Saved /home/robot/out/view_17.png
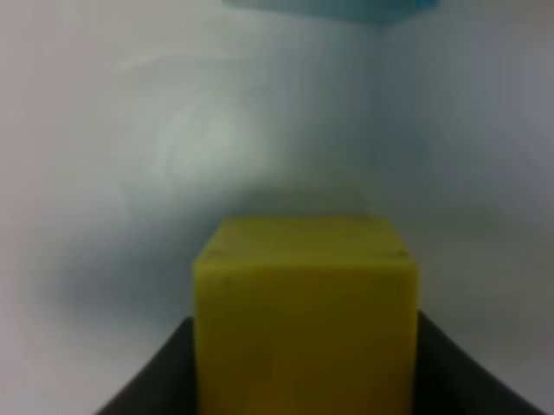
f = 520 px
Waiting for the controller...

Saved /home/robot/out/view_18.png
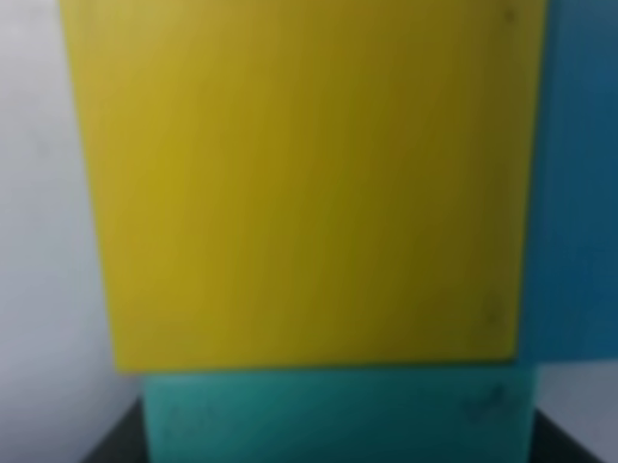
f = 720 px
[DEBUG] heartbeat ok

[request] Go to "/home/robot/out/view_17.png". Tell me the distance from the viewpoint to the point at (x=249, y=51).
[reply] About 13.0 cm.
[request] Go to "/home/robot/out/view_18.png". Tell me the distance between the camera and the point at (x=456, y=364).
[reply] I'd estimate 8.8 cm.
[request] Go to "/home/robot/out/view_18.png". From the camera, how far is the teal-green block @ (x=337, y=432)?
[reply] Somewhere near 9.1 cm.
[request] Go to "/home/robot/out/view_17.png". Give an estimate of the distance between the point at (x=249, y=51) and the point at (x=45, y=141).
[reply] Looks like 5.8 cm.
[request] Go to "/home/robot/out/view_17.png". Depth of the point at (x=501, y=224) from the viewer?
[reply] The depth is 13.6 cm.
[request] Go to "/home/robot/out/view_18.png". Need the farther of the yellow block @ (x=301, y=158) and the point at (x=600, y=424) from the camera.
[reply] The point at (x=600, y=424) is further away.
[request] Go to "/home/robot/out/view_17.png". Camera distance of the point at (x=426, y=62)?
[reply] 12.9 cm from the camera.
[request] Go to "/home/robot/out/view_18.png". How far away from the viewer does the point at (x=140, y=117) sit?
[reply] 7.5 cm.
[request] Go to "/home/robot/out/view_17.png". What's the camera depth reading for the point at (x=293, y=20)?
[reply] Close to 12.8 cm.
